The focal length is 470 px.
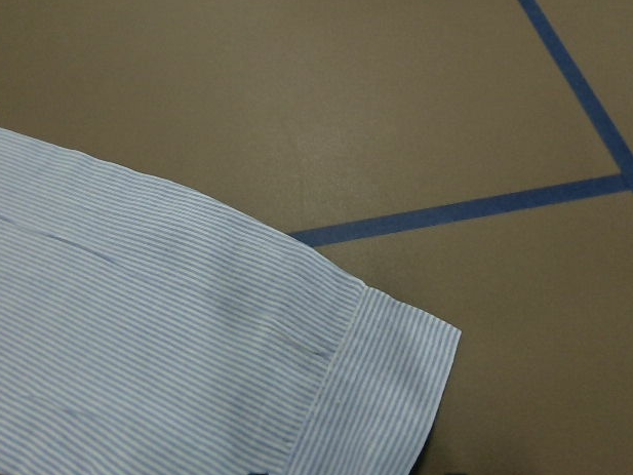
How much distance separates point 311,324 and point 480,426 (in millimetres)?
77

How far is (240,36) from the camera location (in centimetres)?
30.8

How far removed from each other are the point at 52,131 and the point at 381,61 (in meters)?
0.20

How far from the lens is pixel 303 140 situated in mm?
258

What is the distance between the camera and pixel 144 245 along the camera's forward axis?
233 mm

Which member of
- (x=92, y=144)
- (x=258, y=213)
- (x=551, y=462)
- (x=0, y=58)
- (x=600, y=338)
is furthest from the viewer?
(x=0, y=58)

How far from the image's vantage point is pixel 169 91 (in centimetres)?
28.8

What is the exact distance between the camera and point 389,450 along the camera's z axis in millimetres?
175

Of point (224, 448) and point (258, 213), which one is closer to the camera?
point (224, 448)

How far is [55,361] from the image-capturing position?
0.21 meters

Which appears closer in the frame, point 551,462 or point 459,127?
point 551,462

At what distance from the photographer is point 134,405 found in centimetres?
19.3

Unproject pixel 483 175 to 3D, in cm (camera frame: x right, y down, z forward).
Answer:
(8.2, -3.0, 23.4)

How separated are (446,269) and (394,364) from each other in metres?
0.05

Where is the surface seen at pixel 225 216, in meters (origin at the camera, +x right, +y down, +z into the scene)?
(-0.046, -0.010, 0.238)

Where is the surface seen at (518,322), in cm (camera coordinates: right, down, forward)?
(8.3, 3.5, 19.6)

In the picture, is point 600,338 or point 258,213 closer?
point 600,338

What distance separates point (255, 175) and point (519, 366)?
15.2 cm

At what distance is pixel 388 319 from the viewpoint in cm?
20.2

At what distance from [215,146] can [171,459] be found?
0.16 meters

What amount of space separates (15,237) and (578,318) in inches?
10.59

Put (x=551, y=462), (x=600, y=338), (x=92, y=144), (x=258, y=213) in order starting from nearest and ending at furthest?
(x=551, y=462) < (x=600, y=338) < (x=258, y=213) < (x=92, y=144)

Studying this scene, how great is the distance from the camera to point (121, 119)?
0.28 m
